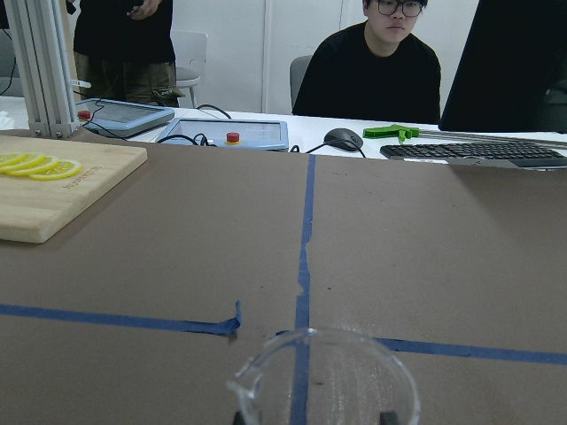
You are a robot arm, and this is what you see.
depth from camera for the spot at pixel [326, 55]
138.6 cm
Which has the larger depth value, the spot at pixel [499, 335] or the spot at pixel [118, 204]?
The spot at pixel [118, 204]
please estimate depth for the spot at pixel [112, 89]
162.5 cm
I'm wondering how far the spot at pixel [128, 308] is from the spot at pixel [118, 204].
18.3 cm
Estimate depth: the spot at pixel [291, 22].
229.7 cm
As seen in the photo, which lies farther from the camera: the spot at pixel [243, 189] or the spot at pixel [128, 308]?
The spot at pixel [243, 189]
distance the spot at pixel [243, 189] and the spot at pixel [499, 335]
31.8 cm
